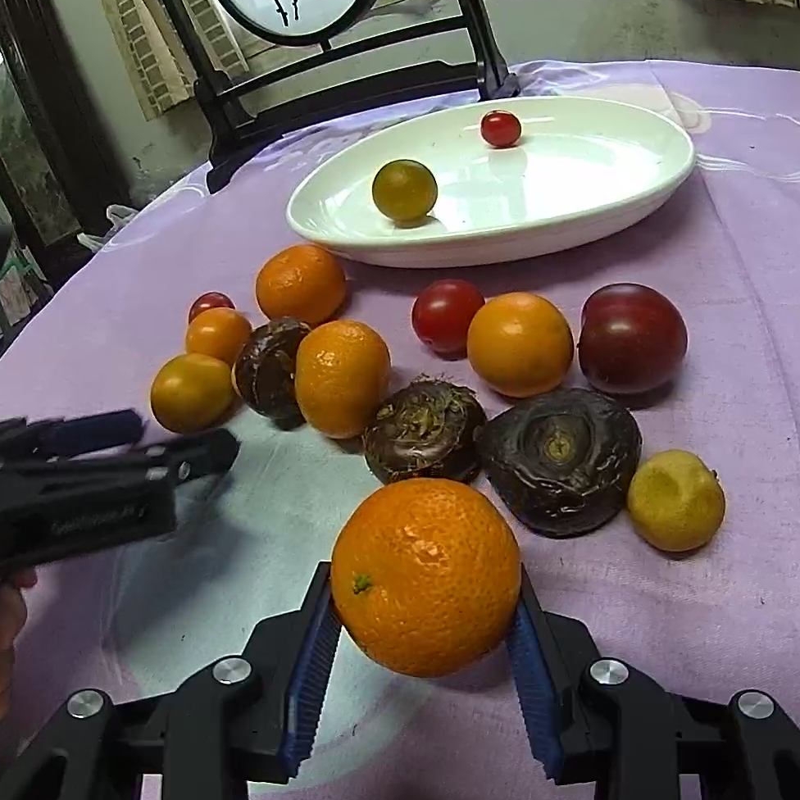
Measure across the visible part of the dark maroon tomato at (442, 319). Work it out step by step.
Actual span ≈ 3.1 cm
Edge pixels: (430, 349), (459, 279)
Span in the image = √((459 - 430)² + (349 - 279)²) = 76 px
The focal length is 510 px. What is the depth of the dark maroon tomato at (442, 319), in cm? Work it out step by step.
Depth = focal length × actual span / span in the image = 510 × 3.1 / 76 = 20.8 cm
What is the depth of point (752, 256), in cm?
19.4
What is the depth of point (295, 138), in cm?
53.4
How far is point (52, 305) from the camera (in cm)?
43.4
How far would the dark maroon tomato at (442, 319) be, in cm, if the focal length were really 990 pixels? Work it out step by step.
Depth = focal length × actual span / span in the image = 990 × 3.1 / 76 = 40.4 cm
